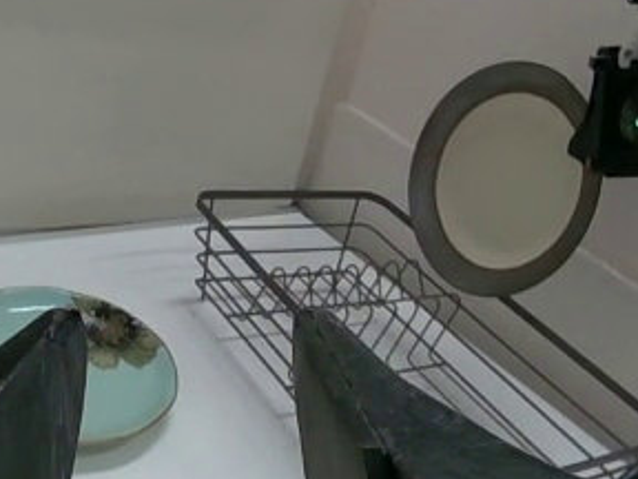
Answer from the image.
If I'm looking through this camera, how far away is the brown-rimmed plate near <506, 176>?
About 82.0 centimetres
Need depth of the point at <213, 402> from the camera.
About 74.9 centimetres
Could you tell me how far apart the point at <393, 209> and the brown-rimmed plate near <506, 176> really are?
About 29.7 centimetres
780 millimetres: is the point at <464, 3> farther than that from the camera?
Yes
